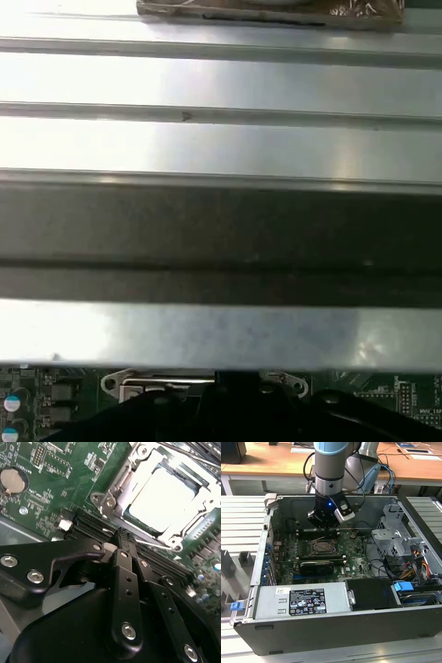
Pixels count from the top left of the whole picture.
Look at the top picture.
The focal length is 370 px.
Relative to the camera, the case wall at pixel x=215, y=230 sits at a depth of 44 mm.
The z-distance from the camera to the spot at x=374, y=363 is 44 mm.
The z-distance from the camera to the spot at x=329, y=183 is 220 mm.
Of the pair the spot at x=96, y=273 and the spot at x=112, y=25, the one farther out is the spot at x=112, y=25.
The actual distance between the case wall at pixel x=215, y=230 and the spot at x=329, y=183 is close to 190 mm.
Measured in 3D, the distance from the spot at x=11, y=119 to the spot at x=273, y=129 is 155 mm.
The spot at x=273, y=129 has a depth from the camera of 221 mm.
Looking through the camera, the spot at x=206, y=20 is about 222 mm away.
